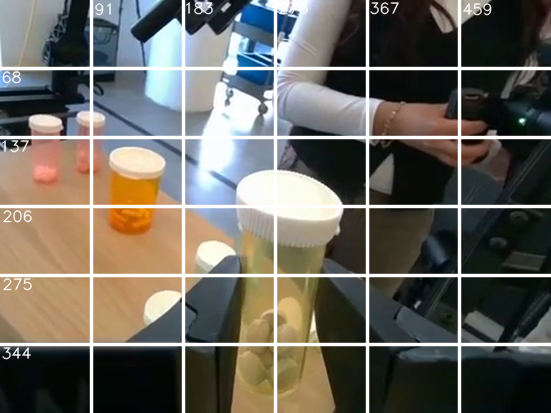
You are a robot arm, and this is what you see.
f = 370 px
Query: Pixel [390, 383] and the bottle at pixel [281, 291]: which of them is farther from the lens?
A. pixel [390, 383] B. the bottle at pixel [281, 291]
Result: B. the bottle at pixel [281, 291]
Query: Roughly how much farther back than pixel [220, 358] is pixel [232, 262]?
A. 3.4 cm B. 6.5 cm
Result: A. 3.4 cm
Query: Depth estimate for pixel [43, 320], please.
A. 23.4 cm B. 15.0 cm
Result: A. 23.4 cm
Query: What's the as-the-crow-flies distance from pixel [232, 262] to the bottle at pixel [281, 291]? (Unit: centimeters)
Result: 1.5 cm
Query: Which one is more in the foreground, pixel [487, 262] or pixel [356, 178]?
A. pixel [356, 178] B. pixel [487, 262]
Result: B. pixel [487, 262]
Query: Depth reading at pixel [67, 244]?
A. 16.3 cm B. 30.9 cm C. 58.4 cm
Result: B. 30.9 cm
